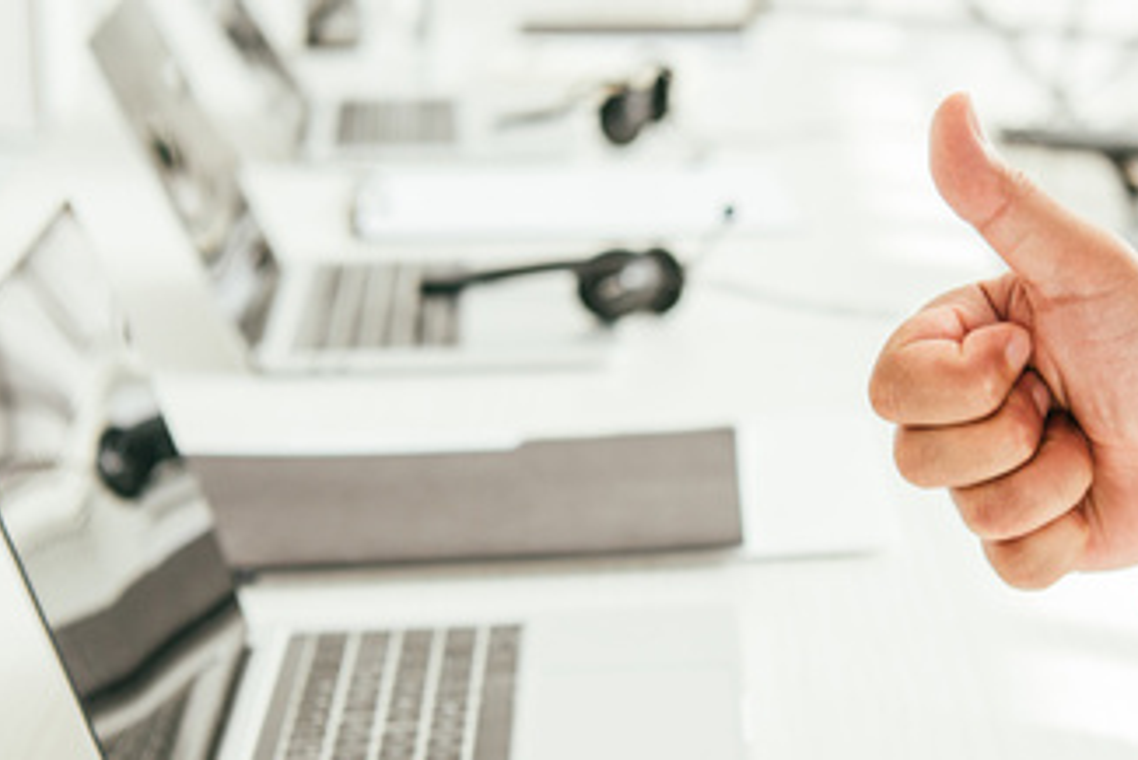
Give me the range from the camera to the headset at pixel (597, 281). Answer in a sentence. The headset at pixel (597, 281) appears at a camera distance of 197 centimetres.
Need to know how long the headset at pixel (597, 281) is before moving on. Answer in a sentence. The maximum extent of the headset at pixel (597, 281) is roughly 17 centimetres.
